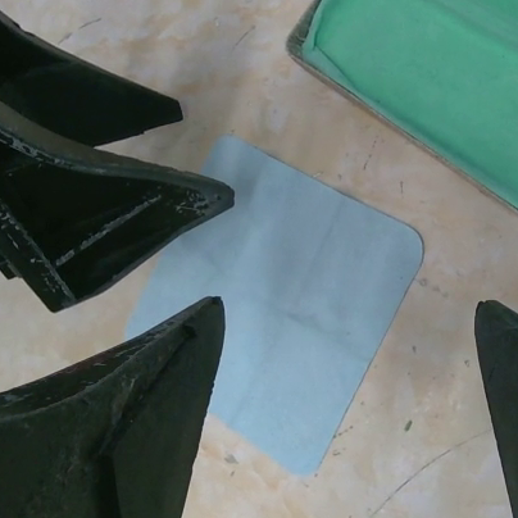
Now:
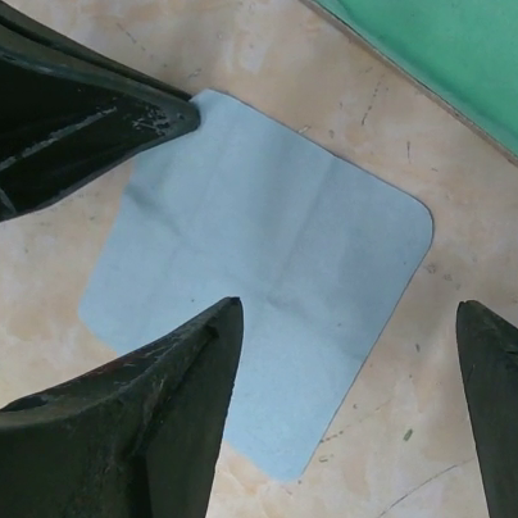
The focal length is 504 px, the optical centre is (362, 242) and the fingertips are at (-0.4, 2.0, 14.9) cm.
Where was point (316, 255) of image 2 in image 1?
[328, 276]
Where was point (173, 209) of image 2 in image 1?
[210, 243]
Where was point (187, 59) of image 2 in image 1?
[223, 123]
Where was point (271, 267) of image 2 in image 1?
[291, 288]
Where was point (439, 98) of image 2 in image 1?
[424, 146]
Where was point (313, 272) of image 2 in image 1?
[326, 290]
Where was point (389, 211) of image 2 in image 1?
[387, 237]
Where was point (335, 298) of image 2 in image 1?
[344, 311]
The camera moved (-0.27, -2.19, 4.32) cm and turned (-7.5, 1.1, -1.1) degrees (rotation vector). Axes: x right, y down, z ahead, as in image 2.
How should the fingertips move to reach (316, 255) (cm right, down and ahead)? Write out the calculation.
Same point in image 1: (328, 276)
Lens distortion: small
Without the rotation = (328, 276) rotated by (7.5, -1.1, 1.1) degrees = (318, 209)
Shift in y = 209 − 255 = -46 px
Pixels from centre = 209 − 242 = -33 px
Depth = (focal length × move down − pixels from centre × move ahead) ÷ shift = (504 × (-2.19) − (-33) × 4.32) ÷ (-46) = (-1103.76 − (-142.56)) ÷ (-46) = -961.2 ÷ (-46) = 20.9 cm
Right of the camera = (x − centre x) × depth ÷ focal length = (316 − 362) × 20.9 ÷ 504 = -1.9 cm
Down from the camera = (y − centre y) × depth ÷ focal length = (255 − 242) × 20.9 ÷ 504 = 0.5 cm
Offset = (right, down, depth) − fingertips = (-1.9, 0.5, 20.9) − (-0.4, 2.0, 14.9) = (-1.5, -1.5, 6.0) cm
Is that point where the fingertips would close? no
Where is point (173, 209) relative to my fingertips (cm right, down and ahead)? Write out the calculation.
Same point in image 1: (210, 243)
Lens distortion: small
Without the rotation = (210, 243) rotated by (7.5, -1.1, 1.1) degrees = (199, 173)
Shift in y = 173 − 209 = -36 px
Pixels from centre = 173 − 242 = -69 px
Depth = (focal length × move down − pixels from centre × move ahead) ÷ shift = (504 × (-2.19) − (-69) × 4.32) ÷ (-36) = (-1103.76 − (-298.08)) ÷ (-36) = -805.68 ÷ (-36) = 22.4 cm
Right of the camera = (x − centre x) × depth ÷ focal length = (173 − 362) × 22.4 ÷ 504 = -8.4 cm
Down from the camera = (y − centre y) × depth ÷ focal length = (209 − 242) × 22.4 ÷ 504 = -1.5 cm
Offset = (right, down, depth) − fingertips = (-8.4, -1.5, 22.4) − (-0.4, 2.0, 14.9) = (-8.0, -3.5, 7.5) cm
Is that point where the fingertips would close? no
